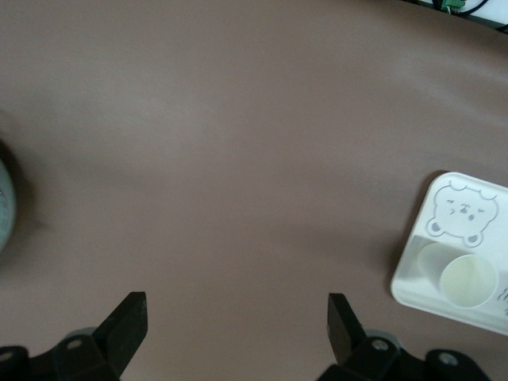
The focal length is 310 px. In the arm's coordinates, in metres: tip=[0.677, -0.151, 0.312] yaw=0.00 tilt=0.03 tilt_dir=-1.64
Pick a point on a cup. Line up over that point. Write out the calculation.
Cup: pixel (464, 277)
Spot straight below the gripper: (250, 210)
Error right in the image ~ 0.294 m
Error up in the image ~ -0.086 m
Image right, in the arm's axes = (cos(yaw), sin(yaw)) = (cos(0.00), sin(0.00)) = (1.000, 0.000)
Image up, in the arm's axes = (-sin(yaw), cos(yaw)) = (0.000, 1.000)
Move = error right * image right + error up * image up = 0.294 * (1.000, 0.000) + (-0.086) * (0.000, 1.000) = (0.294, -0.086) m
Target = tip + move = (0.677, -0.151) + (0.294, -0.086) = (0.971, -0.237) m
Distance to move = sqrt(0.294**2 + (-0.086)**2) = 0.306 m
Lined up already (within 0.02 m)? 0.306 >= 0.02, so no
